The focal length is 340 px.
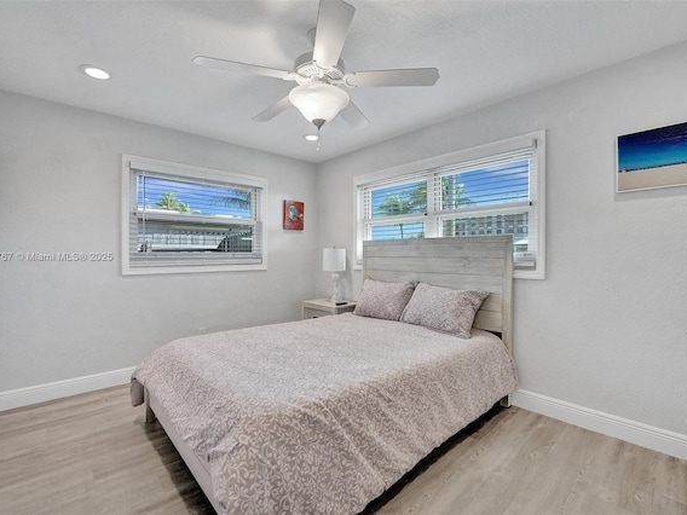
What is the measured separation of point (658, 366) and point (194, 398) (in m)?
2.75

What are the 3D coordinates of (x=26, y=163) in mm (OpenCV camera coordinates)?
(-2556, -755, 2785)

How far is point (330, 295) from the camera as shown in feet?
14.9

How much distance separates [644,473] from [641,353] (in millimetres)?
692

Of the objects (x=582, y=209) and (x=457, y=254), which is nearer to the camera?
(x=582, y=209)

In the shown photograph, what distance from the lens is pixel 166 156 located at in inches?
138

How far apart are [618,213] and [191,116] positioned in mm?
3513

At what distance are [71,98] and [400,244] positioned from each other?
3.16m

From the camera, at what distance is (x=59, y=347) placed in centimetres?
296

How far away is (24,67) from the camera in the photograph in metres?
2.36

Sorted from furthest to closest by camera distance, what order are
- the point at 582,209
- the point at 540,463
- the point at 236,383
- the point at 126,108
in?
1. the point at 126,108
2. the point at 582,209
3. the point at 540,463
4. the point at 236,383

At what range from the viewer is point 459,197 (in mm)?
3285

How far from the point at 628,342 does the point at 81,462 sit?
137 inches

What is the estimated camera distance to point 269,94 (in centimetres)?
271

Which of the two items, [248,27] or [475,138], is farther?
[475,138]

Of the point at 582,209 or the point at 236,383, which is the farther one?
the point at 582,209

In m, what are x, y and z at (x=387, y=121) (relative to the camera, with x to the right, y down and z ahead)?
(0.42, -1.30, 3.29)

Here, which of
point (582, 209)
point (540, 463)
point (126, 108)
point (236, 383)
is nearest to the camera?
point (236, 383)

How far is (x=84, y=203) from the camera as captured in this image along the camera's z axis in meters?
3.05

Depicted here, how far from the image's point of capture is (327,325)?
118 inches

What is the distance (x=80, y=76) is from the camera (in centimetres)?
249

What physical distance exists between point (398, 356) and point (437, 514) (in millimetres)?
796

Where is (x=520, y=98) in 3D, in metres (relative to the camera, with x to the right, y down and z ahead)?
(1.42, -1.27, 2.75)
